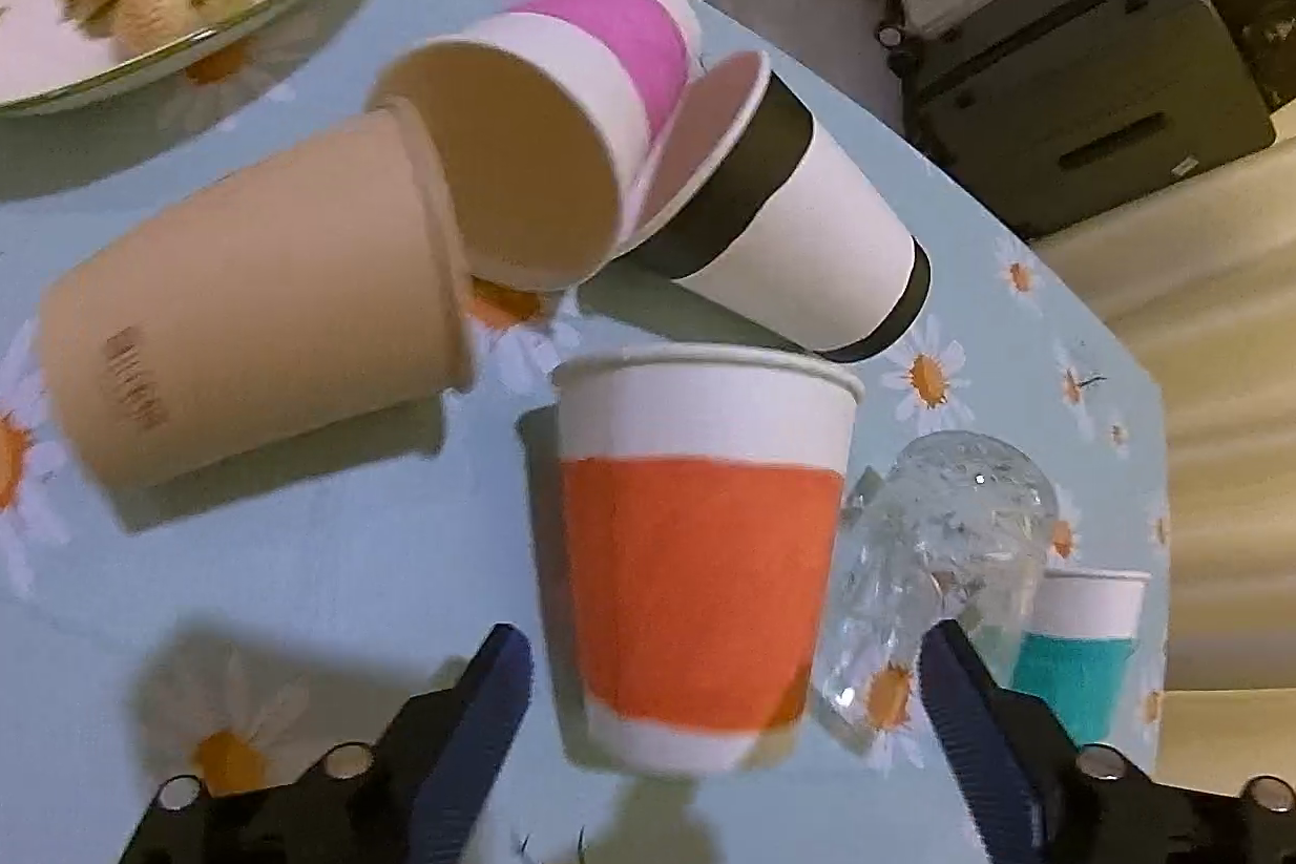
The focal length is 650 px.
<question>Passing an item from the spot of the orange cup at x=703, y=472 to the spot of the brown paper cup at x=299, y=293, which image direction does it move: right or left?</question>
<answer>left</answer>
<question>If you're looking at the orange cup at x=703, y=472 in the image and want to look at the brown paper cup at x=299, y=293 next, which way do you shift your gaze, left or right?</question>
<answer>left</answer>
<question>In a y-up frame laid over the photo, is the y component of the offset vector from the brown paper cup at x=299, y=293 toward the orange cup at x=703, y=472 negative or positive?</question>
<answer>negative</answer>
